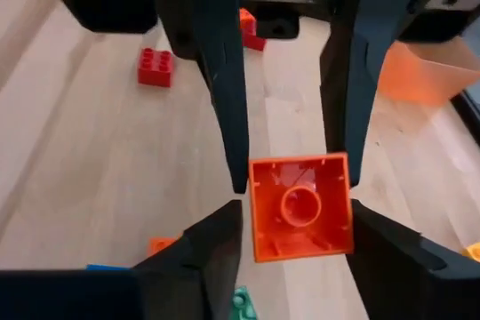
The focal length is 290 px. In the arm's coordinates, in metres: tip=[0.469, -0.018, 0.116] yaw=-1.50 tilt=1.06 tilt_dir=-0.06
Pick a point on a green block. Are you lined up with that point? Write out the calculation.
Green block: at (242, 305)
Spot straight below the gripper: (290, 211)
Offset right in the image ~ 0.000 m
Offset up in the image ~ -0.011 m
Image right, in the arm's axes = (cos(yaw), sin(yaw)) = (cos(-1.50), sin(-1.50)) = (0.071, -0.997)
Image up, in the arm's axes = (-sin(yaw), cos(yaw)) = (0.997, 0.071)
Move = offset right * image right + offset up * image up = 0.000 * (0.071, -0.997) + (-0.011) * (0.997, 0.071) = (-0.011, -0.001) m
Goal = tip + move = (0.469, -0.018) + (-0.011, -0.001) = (0.458, -0.019) m
Distance to move = sqrt((-0.011)**2 + (-0.001)**2) = 0.011 m
Lined up (within 0.02 m)? 0.011 < 0.02, so yes
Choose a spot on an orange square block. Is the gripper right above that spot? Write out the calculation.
Orange square block: at (155, 244)
Spot straight below the gripper: (290, 211)
Offset right in the image ~ -0.060 m
Offset up in the image ~ 0.021 m (as if seen from straight overhead; perspective puts the point's pixel below the landing spot)
Image right, in the arm's axes = (cos(yaw), sin(yaw)) = (cos(-1.50), sin(-1.50)) = (0.071, -0.997)
Image up, in the arm's axes = (-sin(yaw), cos(yaw)) = (0.997, 0.071)
Move = offset right * image right + offset up * image up = -0.060 * (0.071, -0.997) + 0.021 * (0.997, 0.071) = (0.017, 0.061) m
Goal = tip + move = (0.469, -0.018) + (0.017, 0.061) = (0.486, 0.043) m
Distance to move = sqrt(0.017**2 + 0.061**2) = 0.063 m
Lined up (within 0.02 m)? 0.063 >= 0.02, so no
